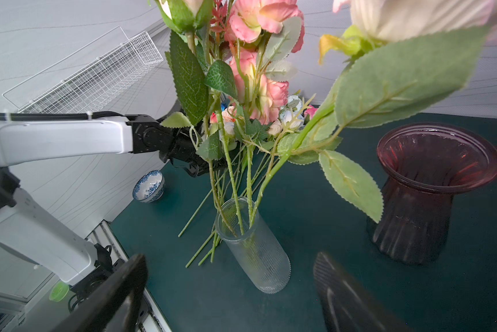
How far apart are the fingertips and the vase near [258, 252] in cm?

22 centimetres.

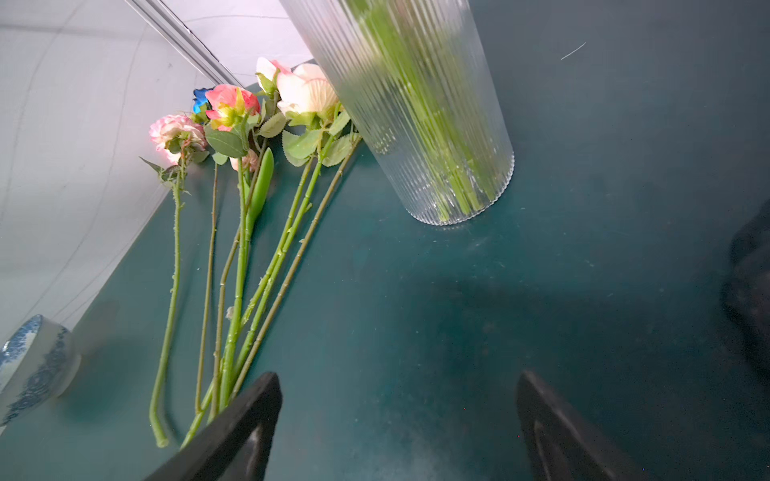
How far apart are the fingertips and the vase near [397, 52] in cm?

13 centimetres.

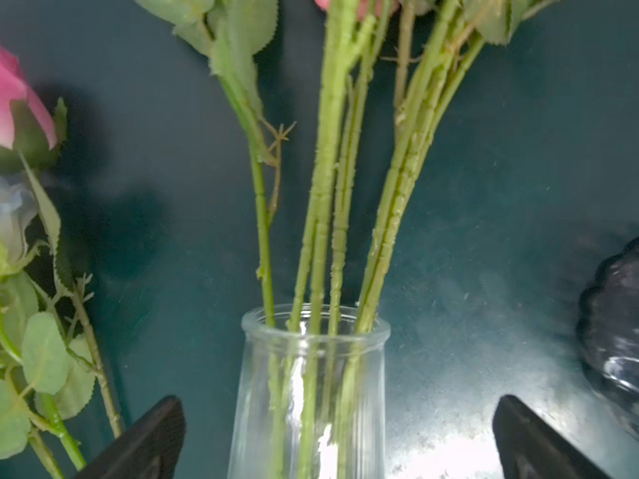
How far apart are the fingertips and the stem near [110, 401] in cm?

17 centimetres.

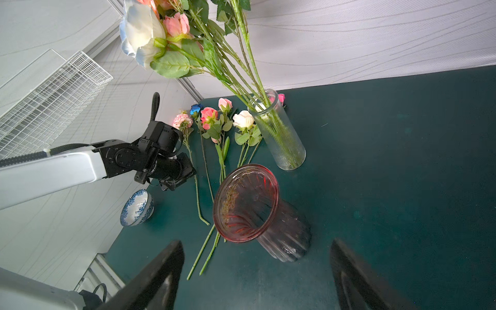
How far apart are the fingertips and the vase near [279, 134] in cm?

33 centimetres.

